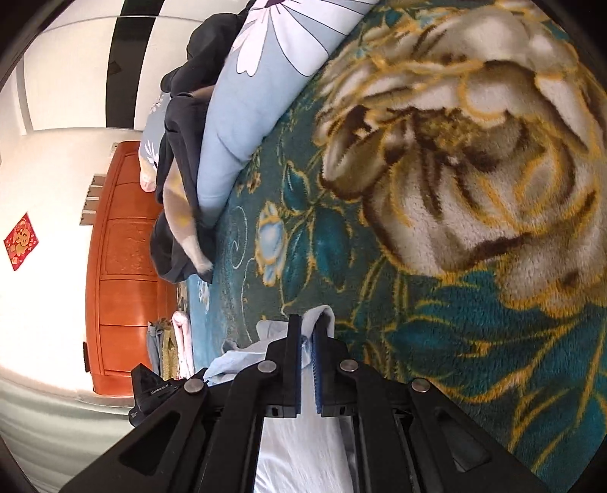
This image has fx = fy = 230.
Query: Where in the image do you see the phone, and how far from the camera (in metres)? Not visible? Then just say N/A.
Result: N/A
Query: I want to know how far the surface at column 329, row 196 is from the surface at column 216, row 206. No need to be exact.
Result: 0.26 meters
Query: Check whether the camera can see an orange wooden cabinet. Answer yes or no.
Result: yes
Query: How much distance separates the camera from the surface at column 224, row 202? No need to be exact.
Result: 0.36 meters
